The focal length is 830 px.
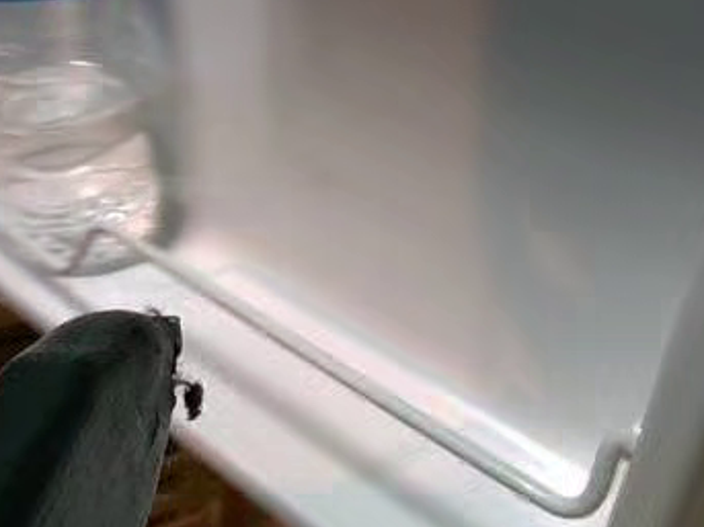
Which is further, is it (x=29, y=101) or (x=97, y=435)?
(x=29, y=101)

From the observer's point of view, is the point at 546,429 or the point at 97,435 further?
the point at 546,429

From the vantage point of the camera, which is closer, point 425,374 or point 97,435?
point 97,435

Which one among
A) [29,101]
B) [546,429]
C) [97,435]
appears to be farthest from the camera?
[29,101]

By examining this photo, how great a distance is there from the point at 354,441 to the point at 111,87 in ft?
0.519

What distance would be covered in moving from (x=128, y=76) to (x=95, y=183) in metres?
0.042

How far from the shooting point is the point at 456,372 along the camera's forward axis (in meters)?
0.248

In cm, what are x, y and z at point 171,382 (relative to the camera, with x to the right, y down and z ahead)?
(-2.2, 1.5, 10.4)

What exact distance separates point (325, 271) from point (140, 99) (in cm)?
9.8

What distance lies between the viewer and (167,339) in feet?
0.336

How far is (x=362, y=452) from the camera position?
0.236 m

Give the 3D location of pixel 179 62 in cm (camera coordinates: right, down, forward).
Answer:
(-6.2, -7.2, 30.0)

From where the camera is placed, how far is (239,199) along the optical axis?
11.89 inches

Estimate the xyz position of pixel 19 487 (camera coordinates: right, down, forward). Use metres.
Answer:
(-0.025, 0.017, 0.064)

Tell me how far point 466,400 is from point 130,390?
17.3 cm

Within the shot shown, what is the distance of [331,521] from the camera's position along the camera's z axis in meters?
0.219

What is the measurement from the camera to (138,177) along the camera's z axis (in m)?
0.320

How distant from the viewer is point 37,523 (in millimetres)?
64

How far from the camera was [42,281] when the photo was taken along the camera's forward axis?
32.0 cm

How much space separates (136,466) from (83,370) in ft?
0.050

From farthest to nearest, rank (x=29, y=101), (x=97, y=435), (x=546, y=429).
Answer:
(x=29, y=101), (x=546, y=429), (x=97, y=435)

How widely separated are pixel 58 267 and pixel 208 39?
0.105 metres

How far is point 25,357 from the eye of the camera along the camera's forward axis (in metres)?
0.081
